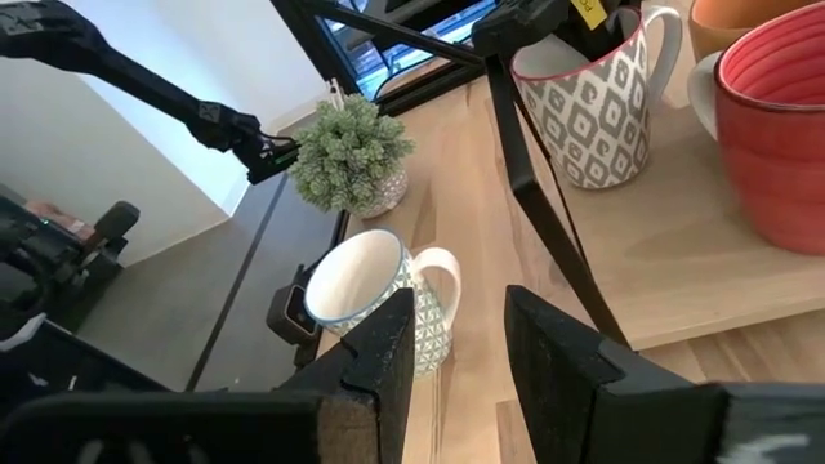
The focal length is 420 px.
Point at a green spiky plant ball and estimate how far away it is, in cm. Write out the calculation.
Pixel: (353, 150)
Edge pixels: (313, 203), (377, 108)
Span in the image = √((377 − 313)² + (203 − 108)²) = 115 px
Actual span ≈ 13.1 cm
Depth = focal length × actual span ÷ span in the image = 420 × 13.1 ÷ 115 = 47.8 cm
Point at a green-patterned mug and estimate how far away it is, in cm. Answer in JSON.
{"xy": [370, 266], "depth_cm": 34.0}
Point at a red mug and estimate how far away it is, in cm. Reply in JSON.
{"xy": [757, 83], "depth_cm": 21.8}
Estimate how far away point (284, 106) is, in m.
3.304
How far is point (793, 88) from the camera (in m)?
0.219
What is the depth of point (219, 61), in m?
3.042
